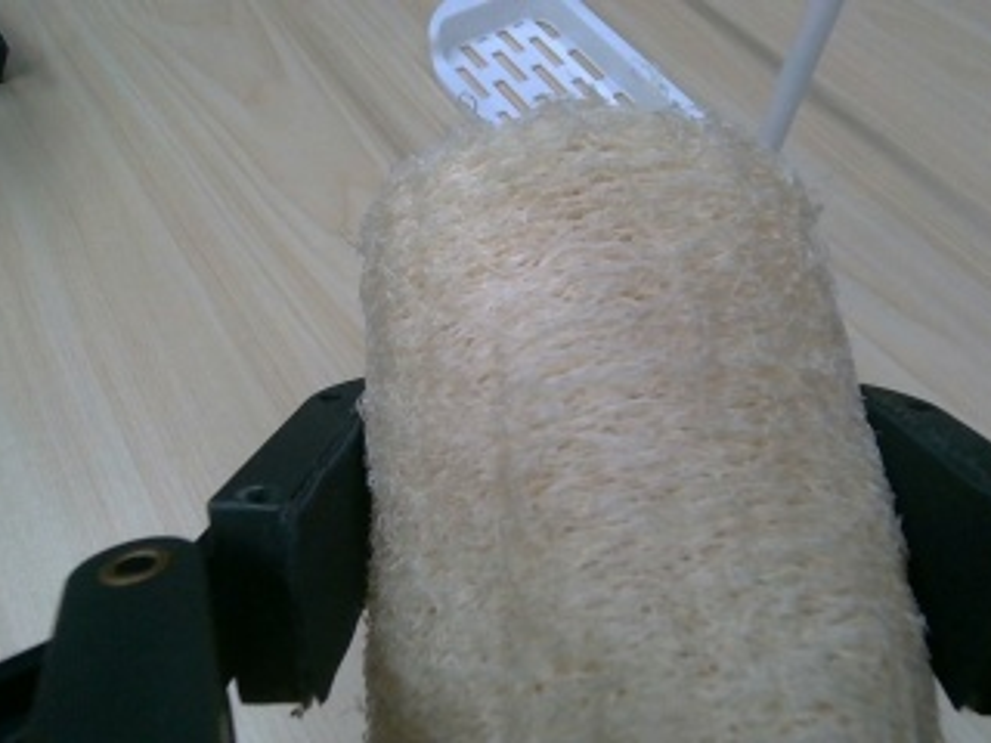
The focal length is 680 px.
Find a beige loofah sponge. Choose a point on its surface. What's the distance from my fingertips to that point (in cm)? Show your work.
Where the fingertips would meet: at (600, 410), depth ≈ 11.2 cm
Beige loofah sponge: at (620, 450), depth ≈ 6.5 cm
Forward = object depth - fingertip depth = 6.5 - 11.2 = -4.7 cm
Right of the fingertips ≈ -0.2 cm
Down from the fingertips ≈ 0.1 cm
Total distance = √(forward² + right² + down²) = √((-4.7)² + (-0.2)² + 0.1²) = 4.7 cm
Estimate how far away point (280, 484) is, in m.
0.068
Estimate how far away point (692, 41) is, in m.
0.292
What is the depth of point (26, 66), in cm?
27.5
